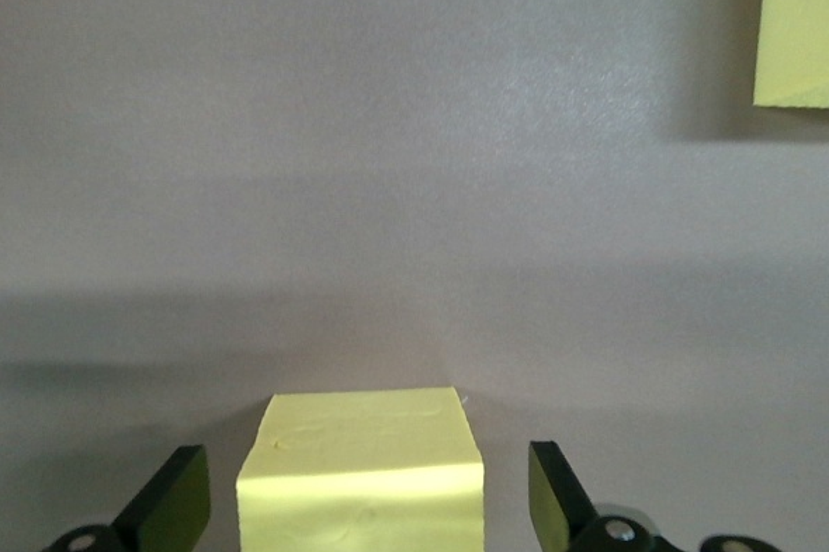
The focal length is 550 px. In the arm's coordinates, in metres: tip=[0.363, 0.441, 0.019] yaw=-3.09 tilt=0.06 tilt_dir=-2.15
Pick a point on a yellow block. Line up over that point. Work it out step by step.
Yellow block: at (360, 485)
Spot straight below the gripper: (369, 452)
Gap right in the image ~ -0.002 m
Gap up in the image ~ 0.008 m, after correcting for the viewing angle (in raw pixels, the point is below the landing spot)
Image right, in the arm's axes = (cos(yaw), sin(yaw)) = (cos(-3.09), sin(-3.09)) = (-0.999, -0.052)
Image up, in the arm's axes = (-sin(yaw), cos(yaw)) = (0.052, -0.999)
Move = gap right * image right + gap up * image up = -0.002 * (-0.999, -0.052) + 0.008 * (0.052, -0.999) = (0.002, -0.008) m
New position = tip + move = (0.363, 0.441) + (0.002, -0.008) = (0.365, 0.433) m
Length of the move = sqrt(0.002**2 + (-0.008)**2) = 0.008 m
Lined up before moving (within 0.02 m)? 0.008 < 0.02, so yes
